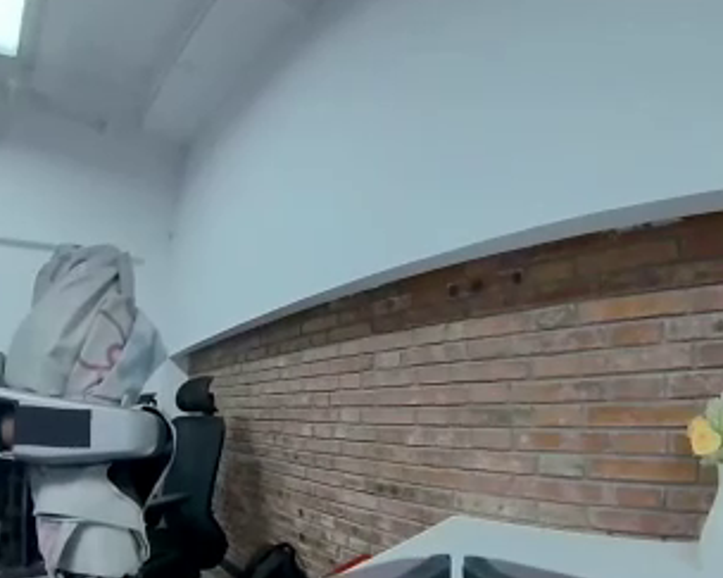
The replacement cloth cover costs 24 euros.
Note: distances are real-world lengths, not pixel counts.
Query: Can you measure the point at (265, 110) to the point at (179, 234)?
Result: 1.33 meters
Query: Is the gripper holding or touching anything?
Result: No, the gripper doesn't appear to be holding anything.
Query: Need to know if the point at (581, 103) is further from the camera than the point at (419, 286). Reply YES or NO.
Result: NO
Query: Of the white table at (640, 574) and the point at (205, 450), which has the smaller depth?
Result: the white table at (640, 574)
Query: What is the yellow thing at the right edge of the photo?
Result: It is a yellow flower.
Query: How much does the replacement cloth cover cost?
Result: 24 euros
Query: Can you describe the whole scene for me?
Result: This is an indoor room with a brick lower wall and a smooth, pale upper section above it. On the left, a large piece of equipment partly draped in light cloth stands near a dark chair. A white surface is at the bottom, with a yellow flower at the right edge.
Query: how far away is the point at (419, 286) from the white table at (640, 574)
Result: 0.93 meters
